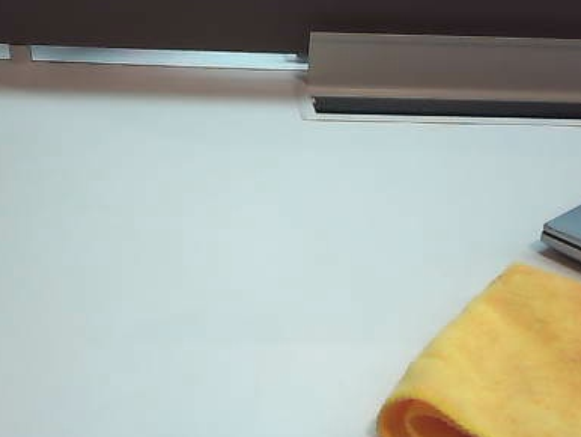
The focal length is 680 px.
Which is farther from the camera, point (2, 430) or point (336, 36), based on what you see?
point (336, 36)

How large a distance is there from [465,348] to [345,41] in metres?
0.464

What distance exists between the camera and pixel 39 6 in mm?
722

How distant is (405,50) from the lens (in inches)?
29.09

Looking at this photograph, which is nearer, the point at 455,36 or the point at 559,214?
the point at 559,214

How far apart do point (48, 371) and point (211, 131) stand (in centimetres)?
32.7

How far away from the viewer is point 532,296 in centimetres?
38.0

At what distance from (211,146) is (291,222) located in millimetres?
142

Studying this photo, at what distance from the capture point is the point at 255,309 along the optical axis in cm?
38.4

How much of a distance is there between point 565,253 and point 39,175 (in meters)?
0.378

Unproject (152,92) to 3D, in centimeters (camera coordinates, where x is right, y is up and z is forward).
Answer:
(-14.1, 12.9, 69.3)

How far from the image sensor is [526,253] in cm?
45.8

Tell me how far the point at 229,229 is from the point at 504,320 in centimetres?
18.5

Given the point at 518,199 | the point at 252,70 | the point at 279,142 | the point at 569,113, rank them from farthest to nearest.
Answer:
the point at 252,70
the point at 569,113
the point at 279,142
the point at 518,199

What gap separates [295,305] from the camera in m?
0.389

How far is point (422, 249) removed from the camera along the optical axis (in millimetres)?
454

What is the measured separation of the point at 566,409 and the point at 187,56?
595mm

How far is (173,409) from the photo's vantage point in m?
0.311

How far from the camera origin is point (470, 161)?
1.931 ft

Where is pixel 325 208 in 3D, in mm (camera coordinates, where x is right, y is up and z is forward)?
(25, 7, 496)

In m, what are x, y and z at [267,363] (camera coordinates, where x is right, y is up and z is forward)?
(-0.012, -0.074, 0.344)

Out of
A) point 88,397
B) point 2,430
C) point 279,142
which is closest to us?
point 2,430

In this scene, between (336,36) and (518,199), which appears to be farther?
(336,36)
